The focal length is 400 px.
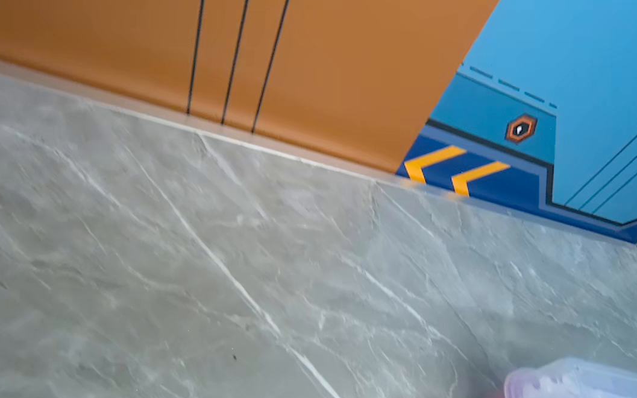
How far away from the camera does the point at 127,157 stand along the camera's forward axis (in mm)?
425

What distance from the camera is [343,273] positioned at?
1.372ft

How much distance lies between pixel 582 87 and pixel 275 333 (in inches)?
18.79

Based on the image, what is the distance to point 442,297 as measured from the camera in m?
0.44

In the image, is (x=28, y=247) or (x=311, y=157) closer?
(x=28, y=247)

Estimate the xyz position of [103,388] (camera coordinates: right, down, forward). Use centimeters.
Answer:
(-14.2, 12.1, 29.0)

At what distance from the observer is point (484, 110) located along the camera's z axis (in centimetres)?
52.0

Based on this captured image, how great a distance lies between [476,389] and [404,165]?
0.31 m

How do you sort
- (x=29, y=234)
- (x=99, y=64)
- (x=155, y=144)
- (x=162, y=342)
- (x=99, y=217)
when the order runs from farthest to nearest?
(x=99, y=64), (x=155, y=144), (x=99, y=217), (x=29, y=234), (x=162, y=342)

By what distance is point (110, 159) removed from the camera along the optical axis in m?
0.42

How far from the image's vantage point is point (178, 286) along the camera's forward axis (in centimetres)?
35.4

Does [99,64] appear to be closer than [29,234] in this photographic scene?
No

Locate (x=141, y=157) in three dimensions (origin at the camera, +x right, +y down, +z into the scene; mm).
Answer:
(-164, -34, 431)

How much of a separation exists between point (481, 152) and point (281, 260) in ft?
1.11

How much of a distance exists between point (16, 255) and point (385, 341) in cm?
29.8

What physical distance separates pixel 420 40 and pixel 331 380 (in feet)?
1.14

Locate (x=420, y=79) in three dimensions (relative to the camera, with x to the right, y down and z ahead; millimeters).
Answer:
(125, -133, 491)

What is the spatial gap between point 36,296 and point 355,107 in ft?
1.18

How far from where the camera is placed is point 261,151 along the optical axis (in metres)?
0.49

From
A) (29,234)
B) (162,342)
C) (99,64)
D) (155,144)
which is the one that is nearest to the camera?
(162,342)

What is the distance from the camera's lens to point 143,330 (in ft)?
1.06

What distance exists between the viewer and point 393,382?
35.5 centimetres
